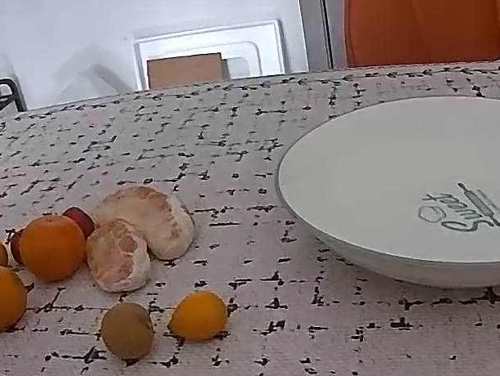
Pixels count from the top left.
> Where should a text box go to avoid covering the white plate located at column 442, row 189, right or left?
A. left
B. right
A
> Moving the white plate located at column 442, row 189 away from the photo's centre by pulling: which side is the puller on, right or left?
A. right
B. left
A
